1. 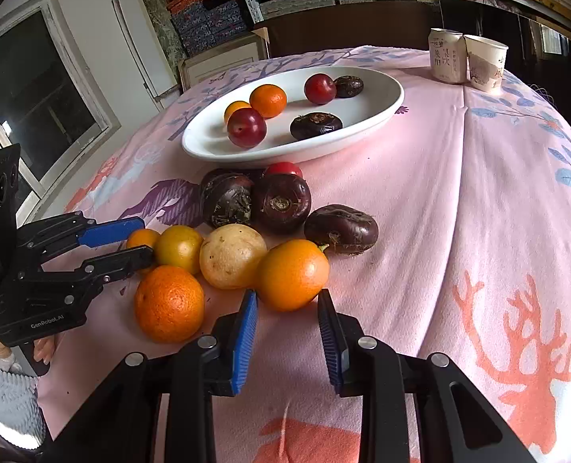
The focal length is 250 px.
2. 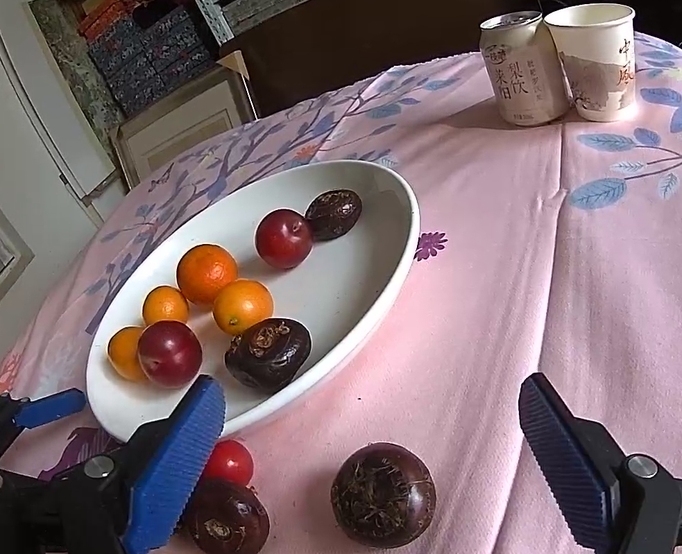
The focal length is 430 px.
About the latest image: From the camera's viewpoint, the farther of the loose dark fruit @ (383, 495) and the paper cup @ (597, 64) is the paper cup.
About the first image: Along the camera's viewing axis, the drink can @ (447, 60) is 240 millimetres out.
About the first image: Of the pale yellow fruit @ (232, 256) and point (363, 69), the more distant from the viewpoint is point (363, 69).
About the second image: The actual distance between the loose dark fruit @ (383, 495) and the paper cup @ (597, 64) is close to 301 millimetres.
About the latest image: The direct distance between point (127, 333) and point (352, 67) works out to 1064 millimetres.
